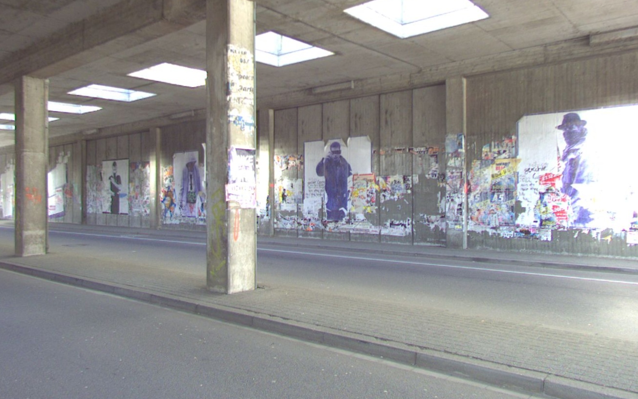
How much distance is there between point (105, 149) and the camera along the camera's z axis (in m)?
25.0

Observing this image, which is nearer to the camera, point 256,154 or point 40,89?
point 256,154

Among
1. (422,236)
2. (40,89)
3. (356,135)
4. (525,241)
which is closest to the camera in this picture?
(40,89)

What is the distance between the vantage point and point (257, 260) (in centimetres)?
709

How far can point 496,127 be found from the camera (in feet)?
41.6

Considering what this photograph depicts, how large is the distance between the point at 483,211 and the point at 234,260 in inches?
328

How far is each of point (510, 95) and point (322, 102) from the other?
6025mm

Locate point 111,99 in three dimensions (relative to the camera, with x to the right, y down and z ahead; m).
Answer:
(-7.49, -3.49, 17.24)

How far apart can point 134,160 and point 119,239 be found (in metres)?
6.12

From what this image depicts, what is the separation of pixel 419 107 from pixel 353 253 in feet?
14.6

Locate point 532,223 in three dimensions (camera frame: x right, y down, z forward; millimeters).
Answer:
(5206, 560, 12190)

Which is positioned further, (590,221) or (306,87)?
(306,87)

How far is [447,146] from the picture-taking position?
13.3 m

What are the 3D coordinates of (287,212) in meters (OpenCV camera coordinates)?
(-1.11, 0.46, 17.11)

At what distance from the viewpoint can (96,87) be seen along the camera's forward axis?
16799 mm

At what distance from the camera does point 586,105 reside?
11.4m

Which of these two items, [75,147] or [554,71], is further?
[75,147]

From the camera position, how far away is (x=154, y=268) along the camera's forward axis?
362 inches

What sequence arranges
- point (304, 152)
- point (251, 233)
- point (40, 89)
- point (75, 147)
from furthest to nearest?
point (75, 147)
point (304, 152)
point (40, 89)
point (251, 233)

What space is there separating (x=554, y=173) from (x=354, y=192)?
5.75 meters

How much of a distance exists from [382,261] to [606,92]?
245 inches

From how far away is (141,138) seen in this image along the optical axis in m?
22.9

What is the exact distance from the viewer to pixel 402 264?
431 inches
